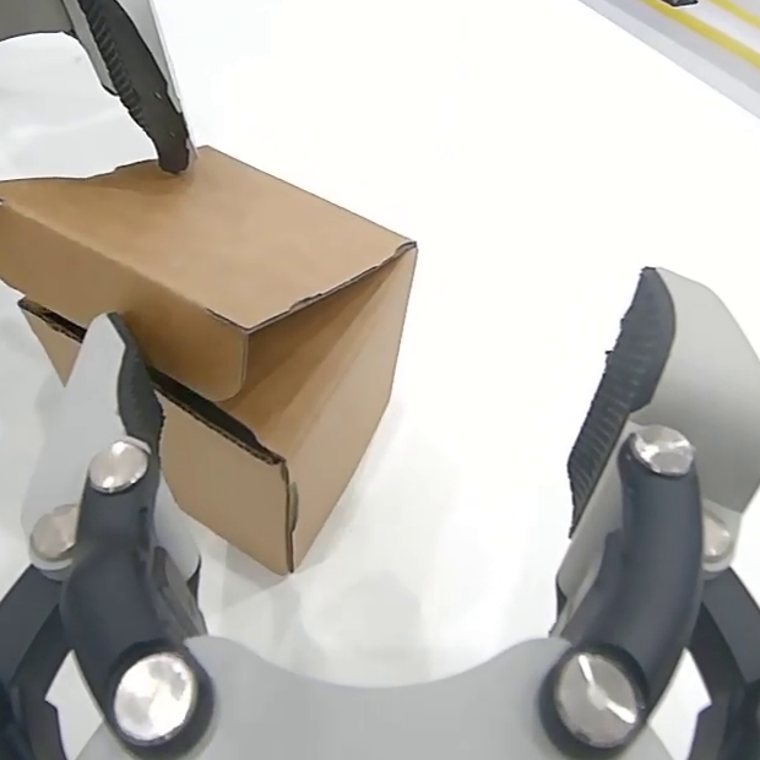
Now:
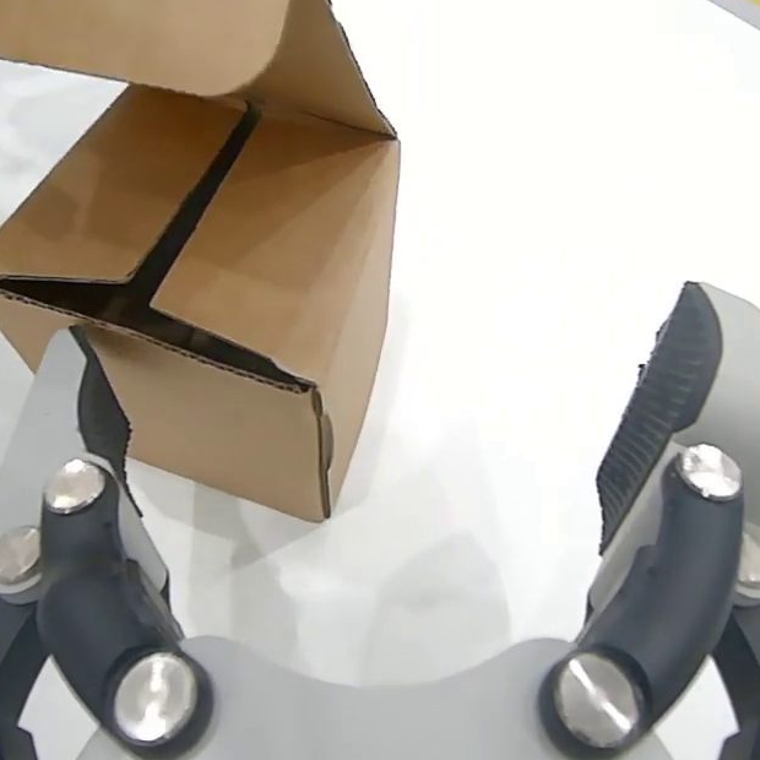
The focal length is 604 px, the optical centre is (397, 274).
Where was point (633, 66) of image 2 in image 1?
[657, 169]
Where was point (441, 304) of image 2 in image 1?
[469, 420]
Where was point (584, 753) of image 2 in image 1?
on the gripper
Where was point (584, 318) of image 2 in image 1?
hidden
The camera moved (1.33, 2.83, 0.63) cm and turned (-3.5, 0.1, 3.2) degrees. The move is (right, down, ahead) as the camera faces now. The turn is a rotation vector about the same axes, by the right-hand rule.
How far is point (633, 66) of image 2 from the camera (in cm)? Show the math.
Same point in image 1: (657, 169)
Lens distortion: too large to triangulate
Depth by eye ≈ 34.4 cm
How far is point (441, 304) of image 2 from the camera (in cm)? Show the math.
Same point in image 1: (469, 420)
Lens distortion: small
Corrected for the turn = (469, 420) rotated by (3.5, -0.1, -3.2) degrees = (474, 377)
Shift in y = 377 - 304 = 73 px
Pixels from centre = 377 - 274 = 103 px
Depth = (focal length · move down - pixels from centre · move ahead) / shift = (604 · 2.83 - 103 · 0.63) / 73 = (1709.32 - 64.89) / 73 = 1644.43 / 73 = 22.5 cm
